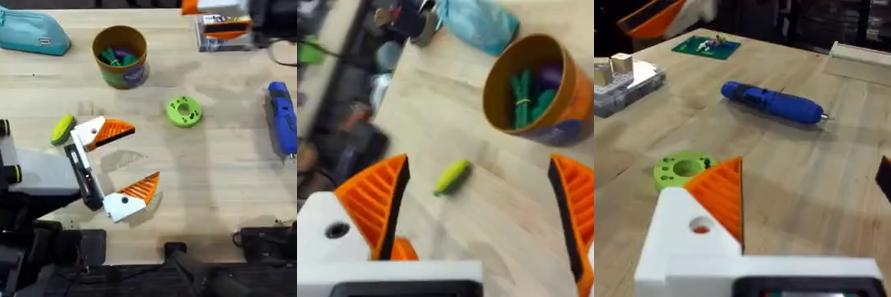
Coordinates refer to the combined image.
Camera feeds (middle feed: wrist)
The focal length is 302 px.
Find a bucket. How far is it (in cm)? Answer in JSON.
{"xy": [539, 87], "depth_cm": 44.8}
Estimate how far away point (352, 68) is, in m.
2.794
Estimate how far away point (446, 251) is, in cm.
56.2
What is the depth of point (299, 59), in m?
3.069
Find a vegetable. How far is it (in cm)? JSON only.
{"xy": [450, 175], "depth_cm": 57.0}
